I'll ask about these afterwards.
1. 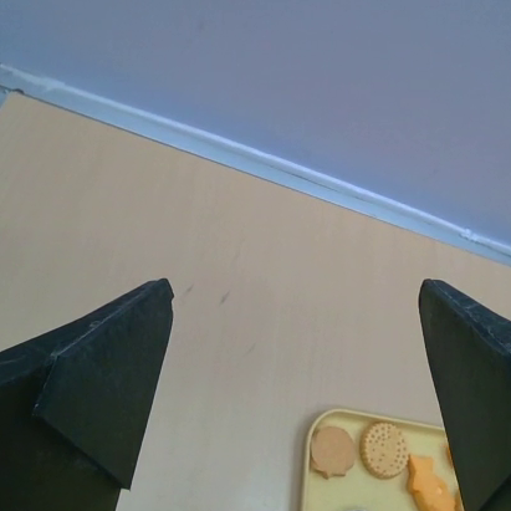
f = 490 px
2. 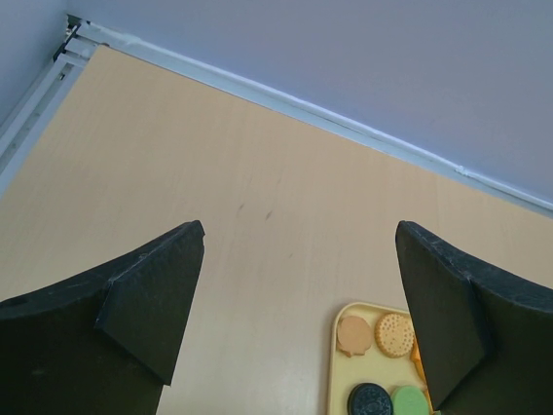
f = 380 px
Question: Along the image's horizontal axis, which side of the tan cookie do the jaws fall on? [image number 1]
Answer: Left.

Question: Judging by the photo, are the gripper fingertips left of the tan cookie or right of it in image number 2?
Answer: Left.

